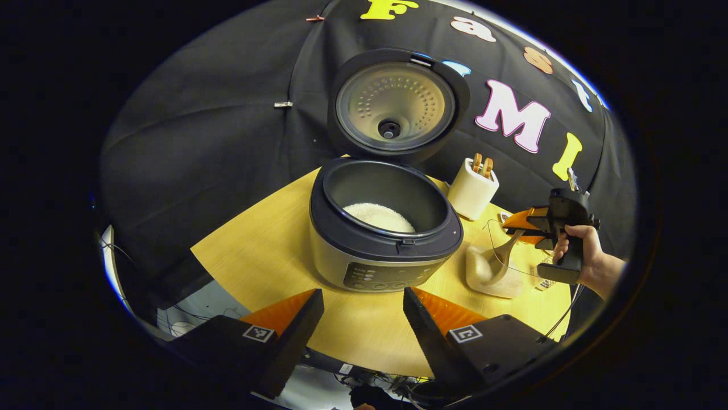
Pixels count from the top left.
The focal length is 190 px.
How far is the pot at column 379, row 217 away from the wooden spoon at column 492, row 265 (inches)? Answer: 11.1
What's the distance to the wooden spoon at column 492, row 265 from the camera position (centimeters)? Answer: 30.1
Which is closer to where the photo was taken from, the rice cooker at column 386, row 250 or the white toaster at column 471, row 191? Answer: rice cooker
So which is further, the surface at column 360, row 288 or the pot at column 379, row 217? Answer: pot at column 379, row 217
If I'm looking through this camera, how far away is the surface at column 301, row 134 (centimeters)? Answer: 81.3
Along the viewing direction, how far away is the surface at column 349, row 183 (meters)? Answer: 0.337
